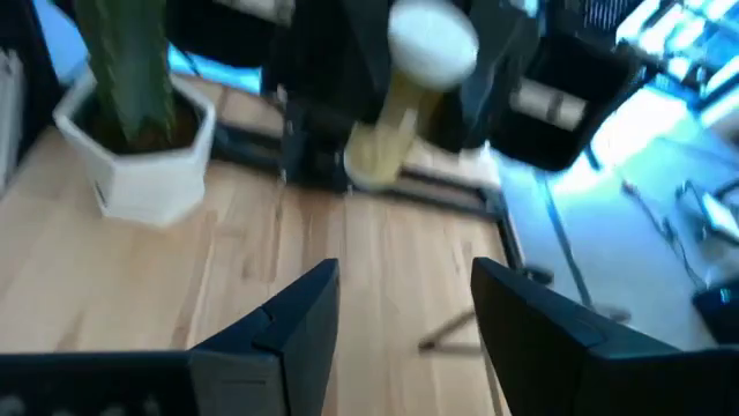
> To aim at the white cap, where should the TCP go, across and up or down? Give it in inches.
0.3 in to the right, 2.6 in up
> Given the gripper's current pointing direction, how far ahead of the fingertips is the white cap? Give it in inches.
roughly 1.3 in
